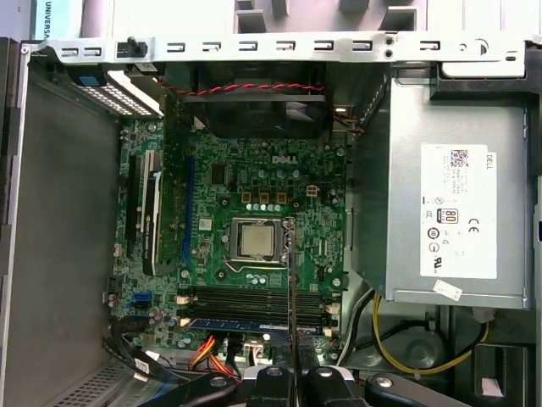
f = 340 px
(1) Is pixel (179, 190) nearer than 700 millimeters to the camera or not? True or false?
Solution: True
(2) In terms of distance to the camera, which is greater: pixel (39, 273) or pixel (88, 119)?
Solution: pixel (88, 119)
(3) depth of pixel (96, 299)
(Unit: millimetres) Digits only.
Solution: 336
